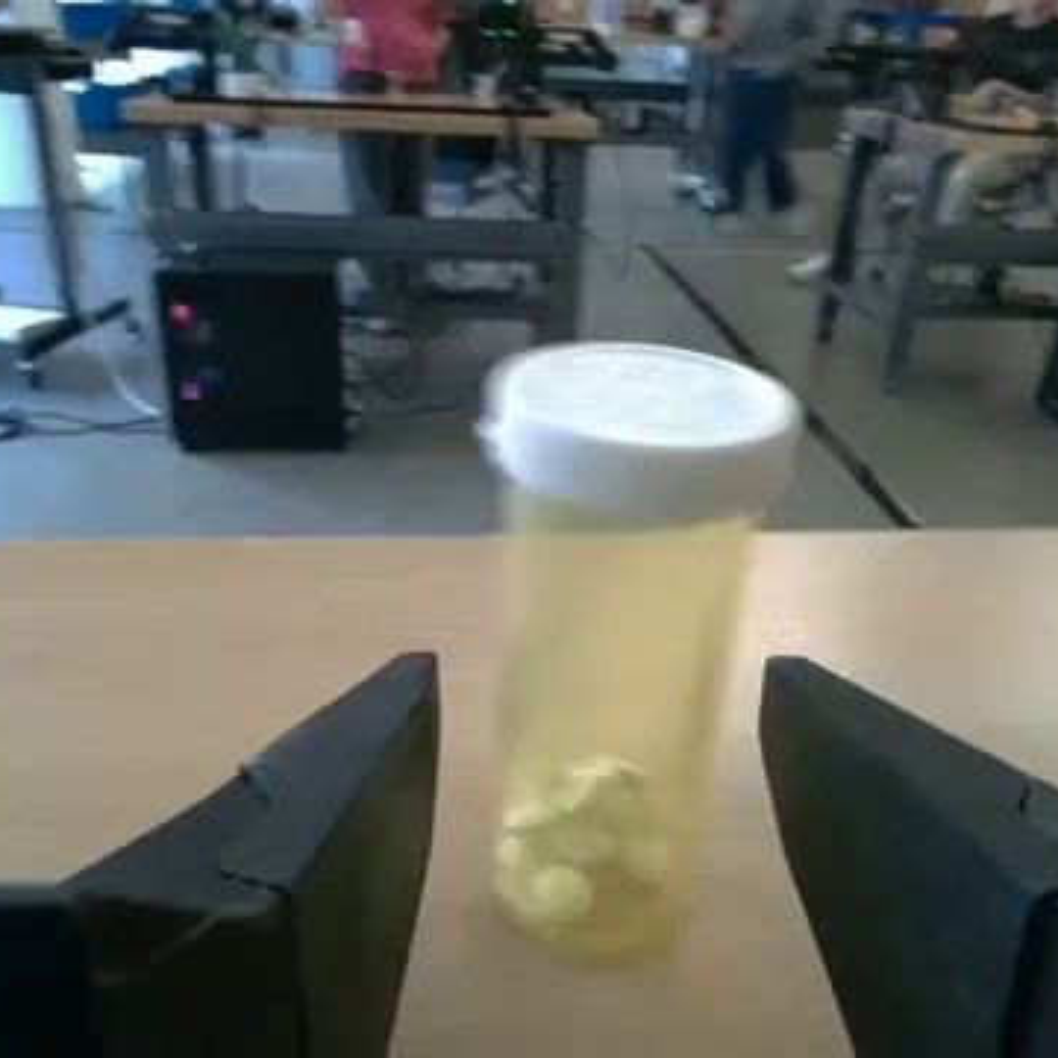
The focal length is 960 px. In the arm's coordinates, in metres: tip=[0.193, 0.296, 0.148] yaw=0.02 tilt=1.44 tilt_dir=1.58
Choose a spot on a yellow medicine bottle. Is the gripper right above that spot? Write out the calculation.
Yellow medicine bottle: at (639, 436)
Spot straight below the gripper: (601, 862)
Error right in the picture ≈ -0.002 m
Error up in the picture ≈ -0.007 m (measured in the arm's xy plane; from this camera angle, the point appears above the landing spot)
Picture right, in the arm's axes = (cos(yaw), sin(yaw)) = (cos(0.02), sin(0.02)) = (1.000, 0.020)
Picture up, in the arm's axes = (-sin(yaw), cos(yaw)) = (-0.020, 1.000)
Move = error right * picture right + error up * picture up = -0.002 * (1.000, 0.020) + (-0.007) * (-0.020, 1.000) = (-0.002, -0.007) m
Target = tip + move = (0.193, 0.296) + (-0.002, -0.007) = (0.191, 0.289) m
Distance to move = sqrt((-0.002)^2 + (-0.007)^2) = 0.007 m
Lined up (within 0.02 m)? 0.007 < 0.02, so yes
